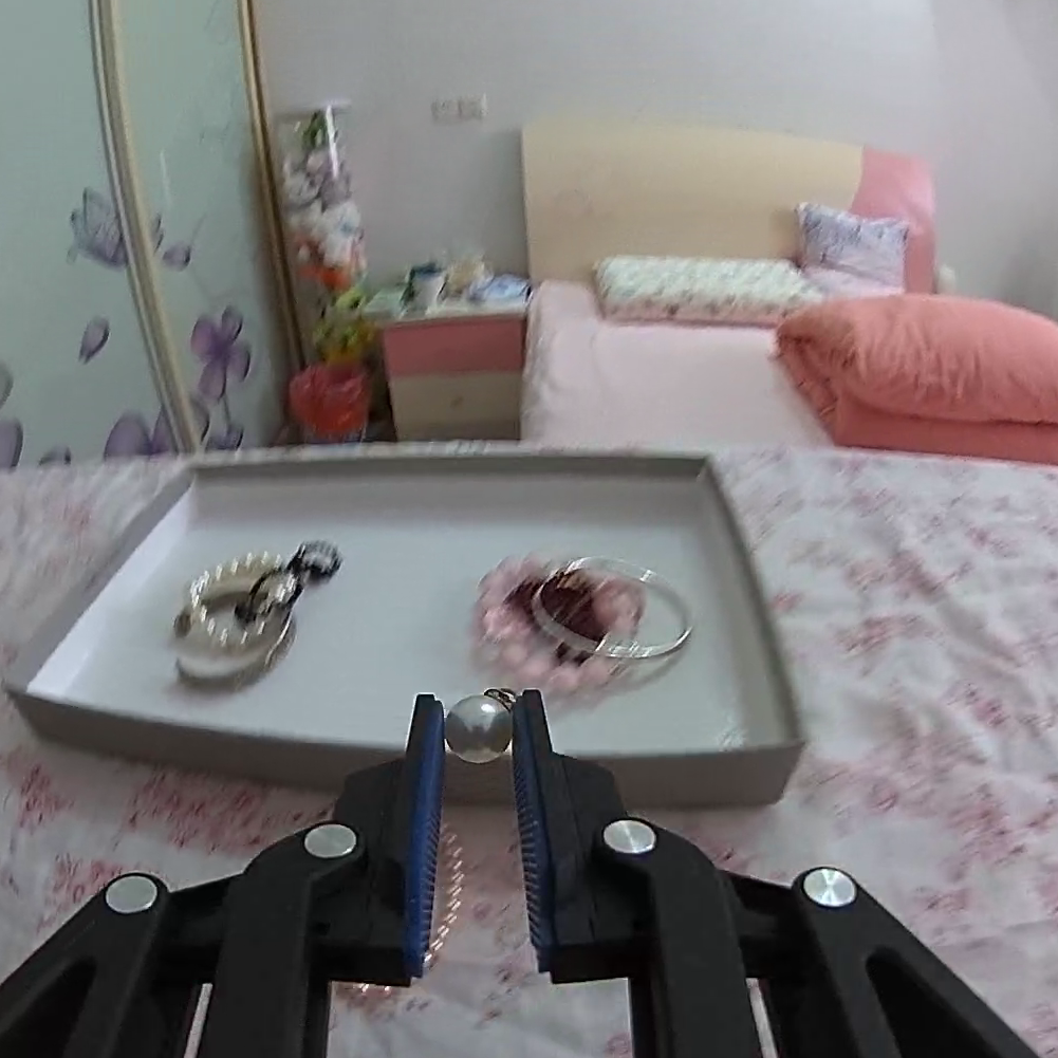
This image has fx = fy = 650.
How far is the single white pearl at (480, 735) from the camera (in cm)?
13.2
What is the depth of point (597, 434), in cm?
115.7
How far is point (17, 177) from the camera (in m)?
0.892
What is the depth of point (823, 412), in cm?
115.3
